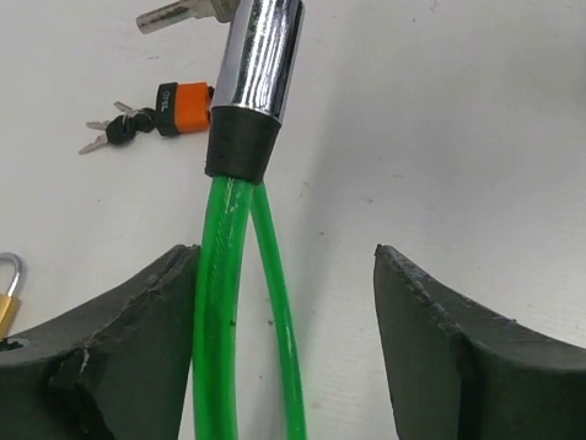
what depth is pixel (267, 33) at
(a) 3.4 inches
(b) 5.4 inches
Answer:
(b)
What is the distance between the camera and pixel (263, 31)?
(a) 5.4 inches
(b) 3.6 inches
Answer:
(a)
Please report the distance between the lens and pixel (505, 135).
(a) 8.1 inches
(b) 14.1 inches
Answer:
(b)
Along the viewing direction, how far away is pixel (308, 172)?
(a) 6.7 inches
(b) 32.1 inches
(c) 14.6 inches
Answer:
(c)
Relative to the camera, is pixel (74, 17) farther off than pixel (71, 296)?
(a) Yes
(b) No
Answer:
(a)
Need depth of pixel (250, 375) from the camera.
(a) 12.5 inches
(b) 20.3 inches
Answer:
(a)
